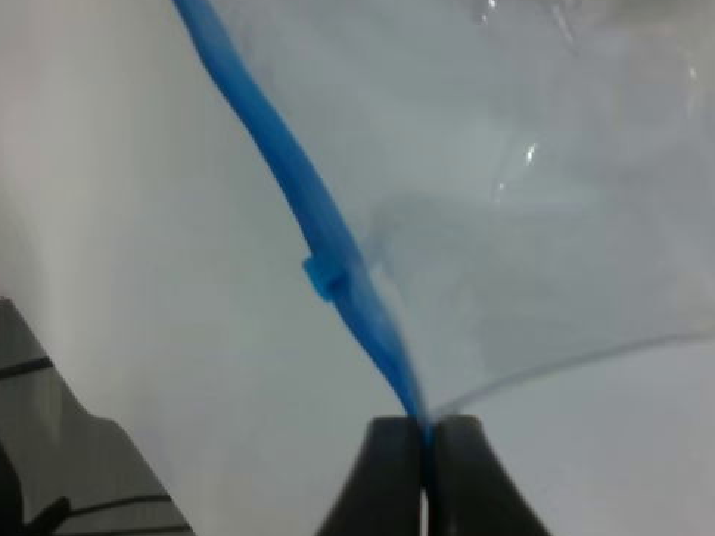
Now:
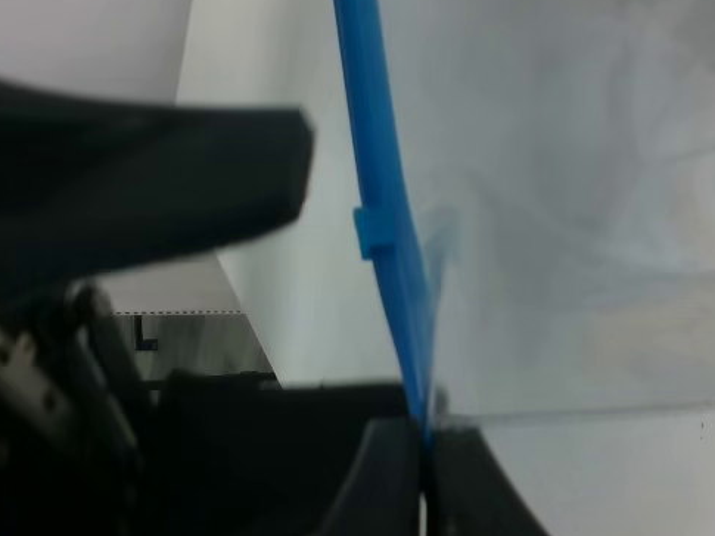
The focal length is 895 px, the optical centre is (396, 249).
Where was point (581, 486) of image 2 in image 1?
[320, 414]
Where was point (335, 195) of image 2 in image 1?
[59, 149]
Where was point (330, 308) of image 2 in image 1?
[78, 272]
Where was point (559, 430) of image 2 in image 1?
[293, 361]
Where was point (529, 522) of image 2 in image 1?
on the gripper
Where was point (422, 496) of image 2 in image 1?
on the gripper
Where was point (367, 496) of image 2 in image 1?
on the gripper
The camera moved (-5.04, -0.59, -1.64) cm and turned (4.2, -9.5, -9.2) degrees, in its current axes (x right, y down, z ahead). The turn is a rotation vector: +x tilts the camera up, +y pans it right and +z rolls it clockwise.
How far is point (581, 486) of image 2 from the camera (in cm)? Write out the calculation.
Same point in image 1: (320, 414)
Lens distortion: small
Without the rotation = (320, 414) rotated by (-4.2, 9.5, 9.2) degrees = (437, 480)
Parallax in x = 437 - 581 = -144 px
Pixels from centre = 437 - 396 = 41 px
Depth = (focal length * move right - pixels from centre * move ahead) / parallax = (895 * (-5.04) - 41 * (-1.64)) / (-144) = (-4510.8 - (-67.24)) / (-144) = -4443.56 / (-144) = 30.9 cm
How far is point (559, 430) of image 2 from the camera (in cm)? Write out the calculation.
Same point in image 1: (293, 361)
Lens distortion: small
Without the rotation = (293, 361) rotated by (-4.2, 9.5, 9.2) degrees = (419, 421)
Parallax in x = 419 - 559 = -140 px
Pixels from centre = 419 - 396 = 23 px
Depth = (focal length * move right - pixels from centre * move ahead) / parallax = (895 * (-5.04) - 23 * (-1.64)) / (-140) = (-4510.8 - (-37.72)) / (-140) = -4473.08 / (-140) = 32.0 cm
